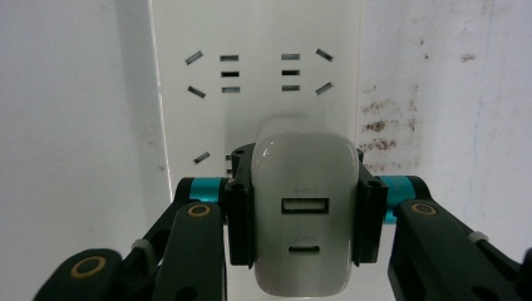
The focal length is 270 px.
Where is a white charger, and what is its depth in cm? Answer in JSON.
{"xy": [305, 158], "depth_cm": 7.8}
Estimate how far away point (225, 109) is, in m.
0.12
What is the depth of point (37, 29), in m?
0.13
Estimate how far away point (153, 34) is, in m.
0.11
